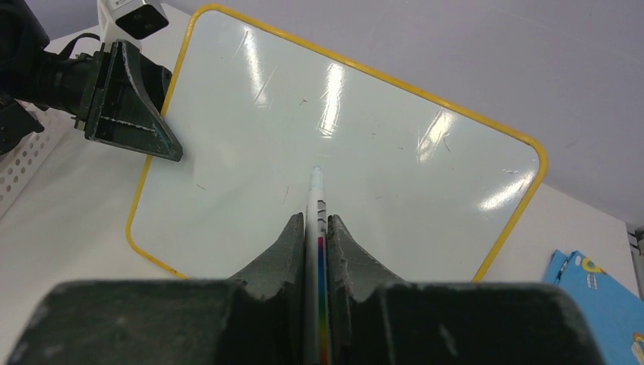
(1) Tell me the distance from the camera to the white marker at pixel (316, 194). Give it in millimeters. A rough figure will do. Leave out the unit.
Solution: 170
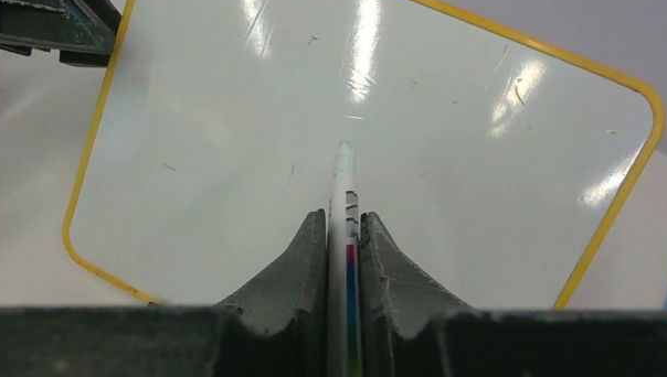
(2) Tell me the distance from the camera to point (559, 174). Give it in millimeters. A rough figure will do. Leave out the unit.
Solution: 276
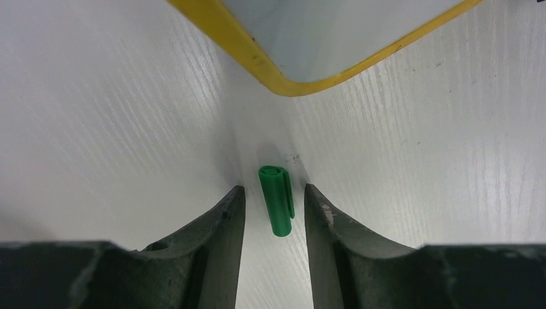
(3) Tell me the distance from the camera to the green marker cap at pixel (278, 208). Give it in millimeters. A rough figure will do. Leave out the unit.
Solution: 144
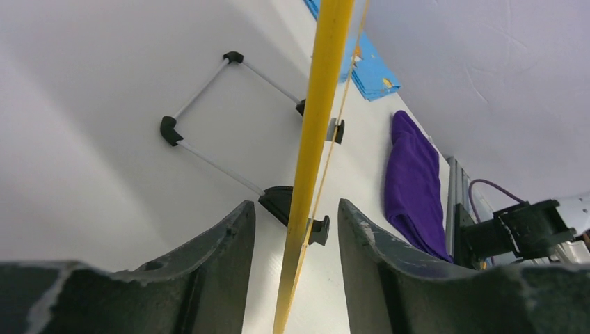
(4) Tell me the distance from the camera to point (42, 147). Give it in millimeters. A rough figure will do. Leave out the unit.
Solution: 179
